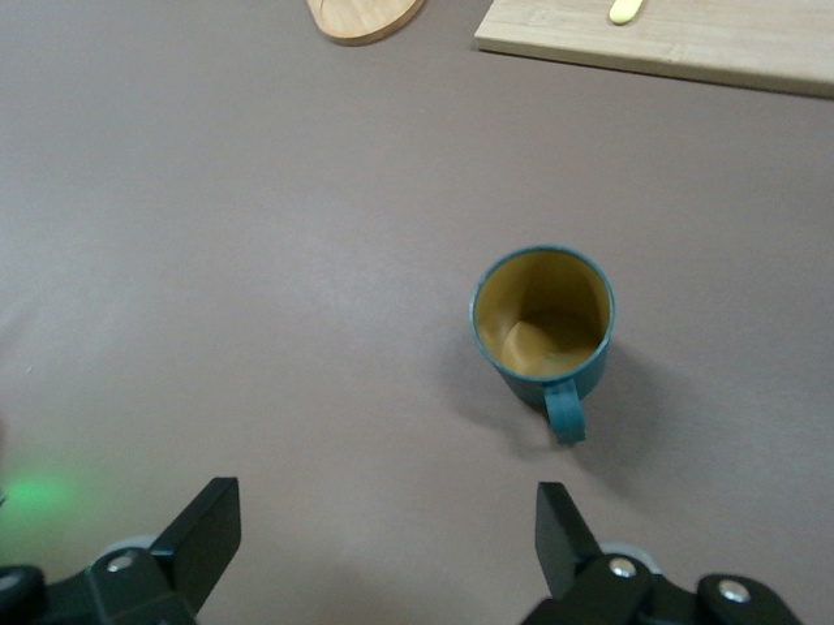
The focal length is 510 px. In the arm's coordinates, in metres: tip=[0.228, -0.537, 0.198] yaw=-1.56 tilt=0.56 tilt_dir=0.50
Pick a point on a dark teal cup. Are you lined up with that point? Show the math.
Dark teal cup: at (542, 302)
Spot straight below the gripper: (494, 517)
Error right in the image: about 0.050 m
Error up in the image: about 0.145 m
Image right, in the arm's axes = (cos(yaw), sin(yaw)) = (cos(-1.56), sin(-1.56)) = (0.011, -1.000)
Image up, in the arm's axes = (-sin(yaw), cos(yaw)) = (1.000, 0.011)
Move = error right * image right + error up * image up = 0.050 * (0.011, -1.000) + 0.145 * (1.000, 0.011) = (0.146, -0.048) m
New position = tip + move = (0.228, -0.537) + (0.146, -0.048) = (0.374, -0.585) m
Length of the move = sqrt(0.146^2 + (-0.048)^2) = 0.154 m
Lined up (within 0.02 m)? 0.154 >= 0.02, so no
